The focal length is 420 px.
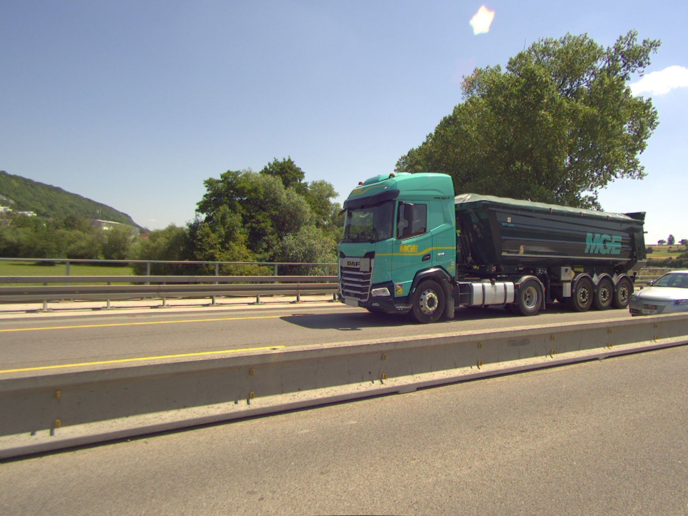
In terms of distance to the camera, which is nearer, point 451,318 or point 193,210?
point 451,318

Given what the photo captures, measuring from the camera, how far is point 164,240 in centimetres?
5100

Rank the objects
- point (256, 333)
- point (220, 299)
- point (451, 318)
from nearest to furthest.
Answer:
point (256, 333) → point (451, 318) → point (220, 299)

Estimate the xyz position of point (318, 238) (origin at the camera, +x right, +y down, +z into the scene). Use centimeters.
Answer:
(-326, -252, 5516)

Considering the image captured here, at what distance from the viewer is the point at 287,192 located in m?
56.0

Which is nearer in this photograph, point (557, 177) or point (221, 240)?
point (557, 177)

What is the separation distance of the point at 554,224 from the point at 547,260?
43.4 inches

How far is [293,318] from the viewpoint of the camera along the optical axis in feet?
33.6

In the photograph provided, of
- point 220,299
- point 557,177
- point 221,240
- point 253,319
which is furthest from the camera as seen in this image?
point 221,240

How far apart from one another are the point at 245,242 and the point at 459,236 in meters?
44.6

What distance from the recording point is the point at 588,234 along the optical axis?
1366 cm

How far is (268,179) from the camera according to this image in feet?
173

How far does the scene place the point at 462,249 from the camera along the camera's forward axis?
429 inches

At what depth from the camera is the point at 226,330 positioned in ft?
28.1

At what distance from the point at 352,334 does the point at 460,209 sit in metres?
4.71

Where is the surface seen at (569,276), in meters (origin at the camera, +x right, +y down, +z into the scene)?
(7.39, 0.59, 13.52)

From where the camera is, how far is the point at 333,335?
8.10 m

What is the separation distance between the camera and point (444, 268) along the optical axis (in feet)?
34.6

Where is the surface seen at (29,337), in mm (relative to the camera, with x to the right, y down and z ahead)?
(-5429, 1316, 7554)

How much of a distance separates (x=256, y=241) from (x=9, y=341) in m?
44.6

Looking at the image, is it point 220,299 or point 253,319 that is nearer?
point 253,319

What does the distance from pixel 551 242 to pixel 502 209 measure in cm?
231

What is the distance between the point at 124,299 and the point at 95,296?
79 cm
